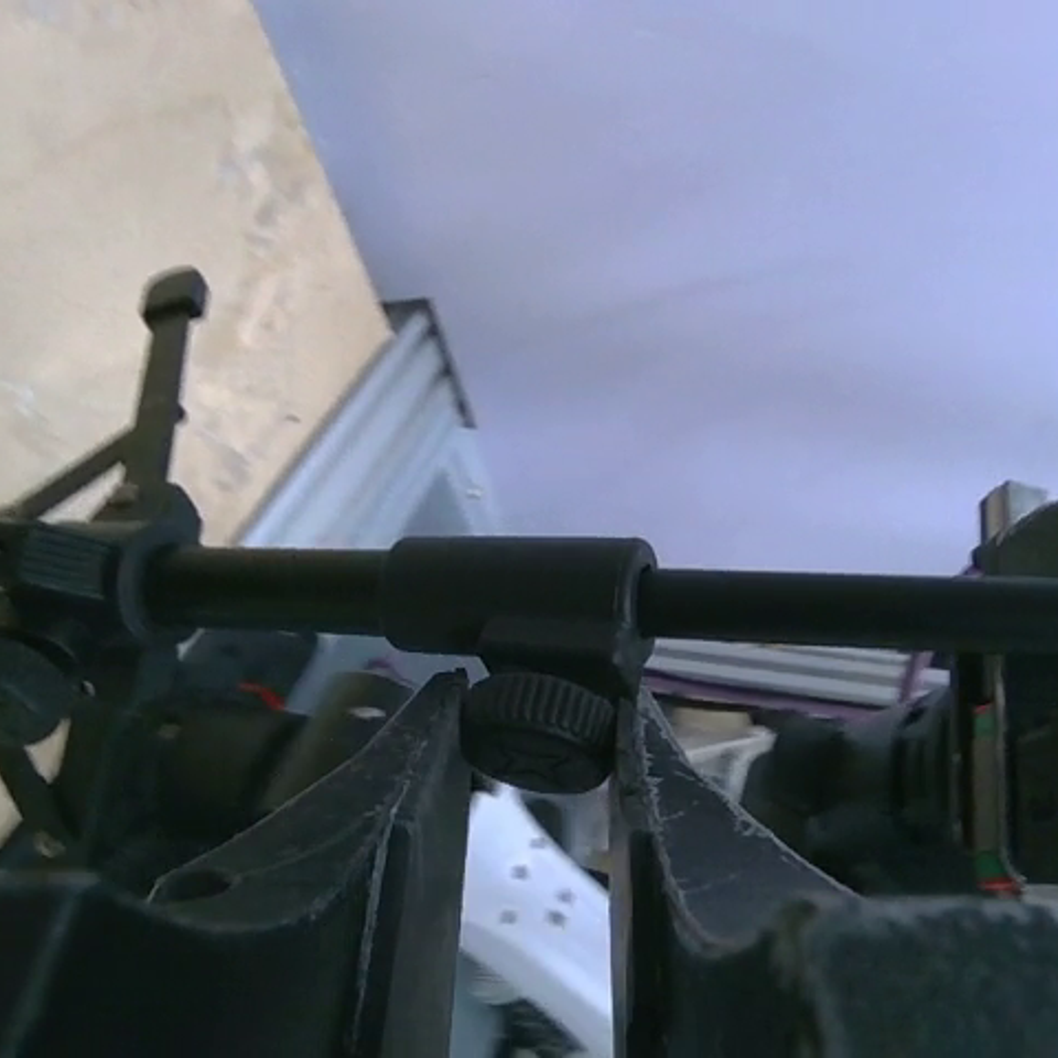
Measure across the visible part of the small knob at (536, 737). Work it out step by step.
Real size ≈ 1.6 cm
Endpoints: (531, 790), (543, 676)
Size in the image = √((543 - 531)² + (790 - 676)²) = 115 px
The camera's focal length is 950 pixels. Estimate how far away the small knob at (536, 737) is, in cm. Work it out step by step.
Depth = focal length × real size / size in the image = 950 × 1.6 / 115 = 13.2 cm
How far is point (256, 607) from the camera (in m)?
0.146
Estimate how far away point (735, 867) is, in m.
0.076
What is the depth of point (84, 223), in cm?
37.2
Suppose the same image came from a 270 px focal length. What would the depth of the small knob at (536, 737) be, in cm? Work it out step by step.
Depth = focal length × real size / size in the image = 270 × 1.6 / 115 = 3.8 cm
